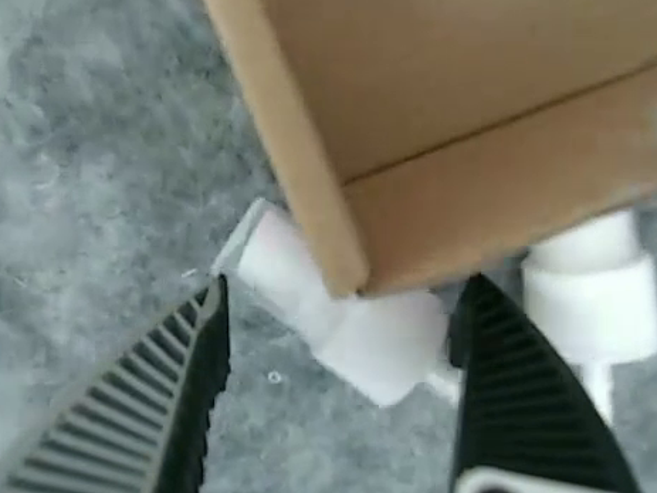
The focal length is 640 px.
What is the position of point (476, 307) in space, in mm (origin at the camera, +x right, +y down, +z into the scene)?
(26, 11, 116)

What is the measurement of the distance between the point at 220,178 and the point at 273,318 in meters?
0.030

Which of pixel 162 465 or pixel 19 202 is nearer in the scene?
pixel 162 465

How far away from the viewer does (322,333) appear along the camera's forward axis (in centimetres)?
11.6

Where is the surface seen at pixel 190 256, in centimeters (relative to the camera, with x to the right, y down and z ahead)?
(-2.7, 0.2, 12.3)

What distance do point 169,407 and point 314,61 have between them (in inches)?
2.54

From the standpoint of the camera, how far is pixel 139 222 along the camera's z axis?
0.121 metres

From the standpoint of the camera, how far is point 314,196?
0.074m

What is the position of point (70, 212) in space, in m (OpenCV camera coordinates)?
(-0.049, -0.006, 0.120)

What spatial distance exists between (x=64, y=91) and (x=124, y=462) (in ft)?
0.219

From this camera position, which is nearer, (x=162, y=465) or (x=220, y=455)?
(x=162, y=465)

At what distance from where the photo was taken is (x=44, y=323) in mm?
127

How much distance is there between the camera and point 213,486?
0.455ft

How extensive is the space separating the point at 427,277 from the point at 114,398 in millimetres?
51

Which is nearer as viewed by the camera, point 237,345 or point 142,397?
point 142,397

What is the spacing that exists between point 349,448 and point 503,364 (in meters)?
0.048

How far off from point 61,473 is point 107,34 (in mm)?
73

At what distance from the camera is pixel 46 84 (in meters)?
0.113

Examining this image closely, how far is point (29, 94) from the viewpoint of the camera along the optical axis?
11.4cm

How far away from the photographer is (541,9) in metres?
0.115

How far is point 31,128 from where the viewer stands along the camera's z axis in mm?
116
